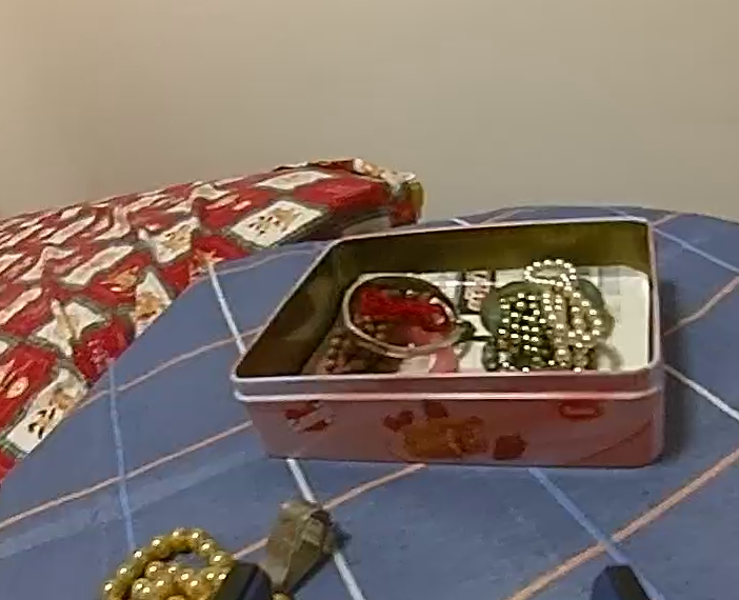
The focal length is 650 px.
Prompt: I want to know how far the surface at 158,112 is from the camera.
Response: 6.5 ft

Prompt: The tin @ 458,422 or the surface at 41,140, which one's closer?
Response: The tin @ 458,422

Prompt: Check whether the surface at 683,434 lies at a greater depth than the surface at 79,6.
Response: Nope

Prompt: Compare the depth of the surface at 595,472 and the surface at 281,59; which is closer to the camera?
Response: The surface at 595,472

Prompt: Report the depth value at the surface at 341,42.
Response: 5.2 ft

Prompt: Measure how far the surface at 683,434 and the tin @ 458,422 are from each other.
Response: 0.3 ft

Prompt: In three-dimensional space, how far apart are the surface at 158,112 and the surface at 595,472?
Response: 6.7 ft

